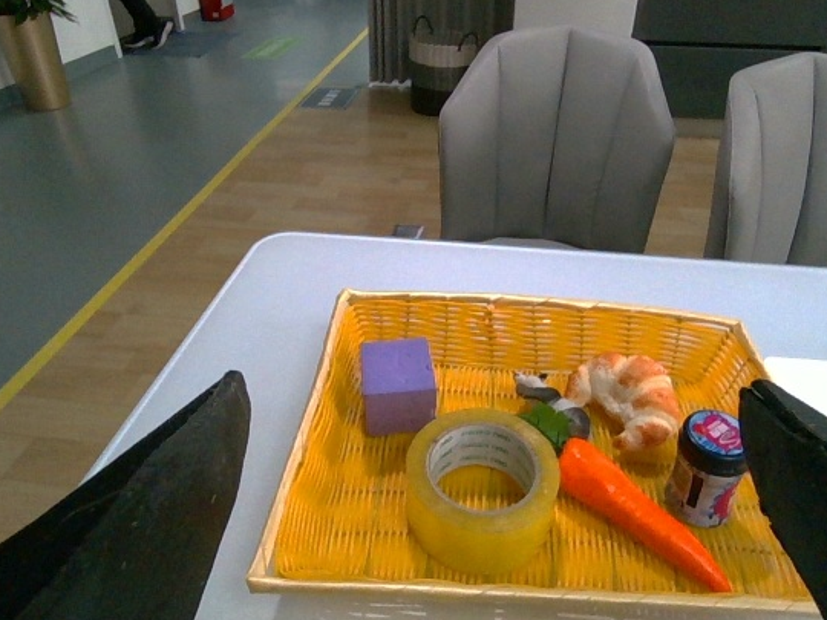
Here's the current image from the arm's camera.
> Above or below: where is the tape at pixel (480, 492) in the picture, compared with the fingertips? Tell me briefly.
The tape at pixel (480, 492) appears below the fingertips in the picture.
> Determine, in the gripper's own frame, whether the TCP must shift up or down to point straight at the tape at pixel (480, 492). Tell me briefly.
Go down.
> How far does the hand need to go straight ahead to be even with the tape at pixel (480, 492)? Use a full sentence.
Depth-wise, along the approach, the tape at pixel (480, 492) lies in front of the fingers by 24.8 cm.
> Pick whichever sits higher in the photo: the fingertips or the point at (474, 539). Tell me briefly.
The fingertips are higher in the photo.
